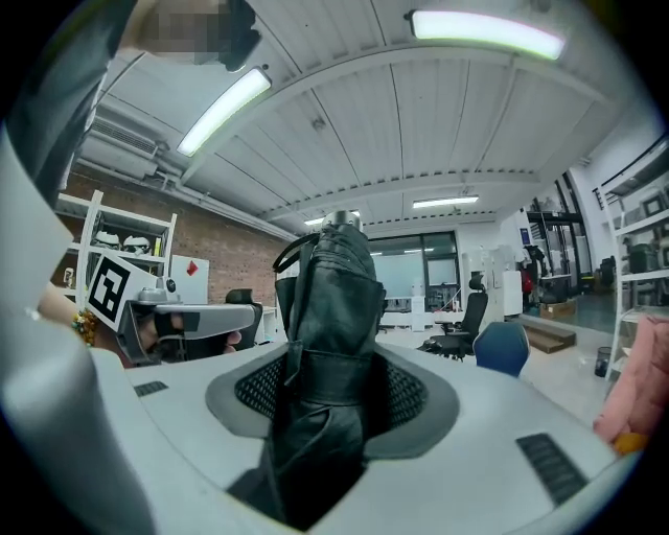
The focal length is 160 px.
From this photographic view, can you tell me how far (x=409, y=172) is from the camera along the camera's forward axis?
223.1 centimetres

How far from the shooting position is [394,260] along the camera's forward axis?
4.512m

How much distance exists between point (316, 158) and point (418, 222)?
3.349m

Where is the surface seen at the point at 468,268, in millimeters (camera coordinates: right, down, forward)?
(3261, 32, 3121)

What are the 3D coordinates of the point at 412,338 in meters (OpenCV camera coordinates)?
(1.742, 1.570, 3.095)

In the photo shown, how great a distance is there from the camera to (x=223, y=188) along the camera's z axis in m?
2.447

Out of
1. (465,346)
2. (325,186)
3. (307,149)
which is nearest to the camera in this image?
(465,346)

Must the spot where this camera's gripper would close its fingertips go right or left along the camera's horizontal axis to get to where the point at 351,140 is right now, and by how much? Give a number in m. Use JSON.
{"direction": "right", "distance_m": 0.245}

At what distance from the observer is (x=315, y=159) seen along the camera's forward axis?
2.021 metres

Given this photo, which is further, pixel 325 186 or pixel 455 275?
pixel 455 275

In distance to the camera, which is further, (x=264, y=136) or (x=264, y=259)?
(x=264, y=259)

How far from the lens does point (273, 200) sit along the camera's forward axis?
120.60 inches

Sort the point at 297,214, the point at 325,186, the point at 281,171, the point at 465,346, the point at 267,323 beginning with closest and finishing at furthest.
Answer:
1. the point at 465,346
2. the point at 281,171
3. the point at 325,186
4. the point at 267,323
5. the point at 297,214

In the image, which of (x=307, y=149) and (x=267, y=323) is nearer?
(x=307, y=149)

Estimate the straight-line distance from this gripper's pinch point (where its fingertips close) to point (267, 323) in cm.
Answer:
355.5

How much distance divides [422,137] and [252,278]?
13.240 feet

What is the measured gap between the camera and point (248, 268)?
3.320 meters

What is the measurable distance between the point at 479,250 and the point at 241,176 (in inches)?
204.19

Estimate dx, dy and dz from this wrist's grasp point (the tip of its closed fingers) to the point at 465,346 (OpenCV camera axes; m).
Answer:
(1.411, 0.792, 1.173)

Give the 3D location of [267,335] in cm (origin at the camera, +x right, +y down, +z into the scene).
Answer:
(-140.7, 147.9, 307.9)

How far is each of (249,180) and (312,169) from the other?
1122mm

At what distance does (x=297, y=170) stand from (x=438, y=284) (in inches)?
173.26

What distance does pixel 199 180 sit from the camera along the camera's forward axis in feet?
6.789

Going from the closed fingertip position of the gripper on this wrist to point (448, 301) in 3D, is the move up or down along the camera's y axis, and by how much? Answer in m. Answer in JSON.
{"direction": "down", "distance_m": 0.900}

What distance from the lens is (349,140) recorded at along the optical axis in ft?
5.557

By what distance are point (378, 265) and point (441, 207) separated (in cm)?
235.3

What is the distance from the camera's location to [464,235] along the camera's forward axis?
3565 millimetres
